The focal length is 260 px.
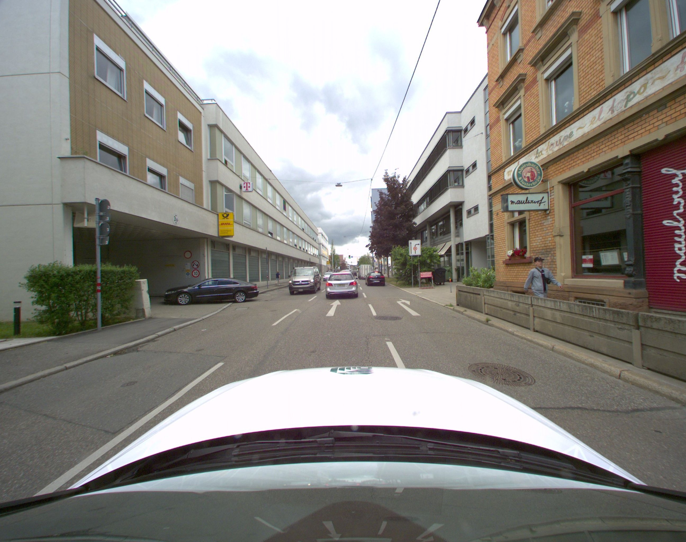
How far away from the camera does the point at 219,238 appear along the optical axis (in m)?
18.0

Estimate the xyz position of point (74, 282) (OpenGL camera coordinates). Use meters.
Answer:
(-7.27, -0.34, -6.83)

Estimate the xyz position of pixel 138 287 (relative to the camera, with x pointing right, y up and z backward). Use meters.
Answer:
(-7.33, -0.62, -8.99)

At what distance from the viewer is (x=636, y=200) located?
532cm

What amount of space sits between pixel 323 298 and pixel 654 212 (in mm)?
12351

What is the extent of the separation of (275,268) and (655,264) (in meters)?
33.1

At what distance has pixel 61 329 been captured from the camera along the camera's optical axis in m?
6.81

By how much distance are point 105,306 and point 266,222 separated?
21908 mm

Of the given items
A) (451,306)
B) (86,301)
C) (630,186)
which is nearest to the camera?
(630,186)

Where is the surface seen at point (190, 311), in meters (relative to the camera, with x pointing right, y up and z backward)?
(-6.84, -1.79, -11.12)

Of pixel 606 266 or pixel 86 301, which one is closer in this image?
pixel 606 266

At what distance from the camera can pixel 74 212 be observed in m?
9.65

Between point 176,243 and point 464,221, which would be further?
point 464,221

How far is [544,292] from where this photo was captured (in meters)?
6.76

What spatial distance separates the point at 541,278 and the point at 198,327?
388 inches

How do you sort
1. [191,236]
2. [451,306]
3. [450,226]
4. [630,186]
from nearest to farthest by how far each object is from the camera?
[630,186]
[451,306]
[191,236]
[450,226]

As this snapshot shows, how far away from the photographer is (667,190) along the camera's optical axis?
4846 mm

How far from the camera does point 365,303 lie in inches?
466

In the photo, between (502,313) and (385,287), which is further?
(385,287)

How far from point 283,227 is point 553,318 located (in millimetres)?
33928

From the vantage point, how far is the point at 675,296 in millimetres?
4769

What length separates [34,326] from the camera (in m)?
8.11

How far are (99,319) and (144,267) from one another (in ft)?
40.1
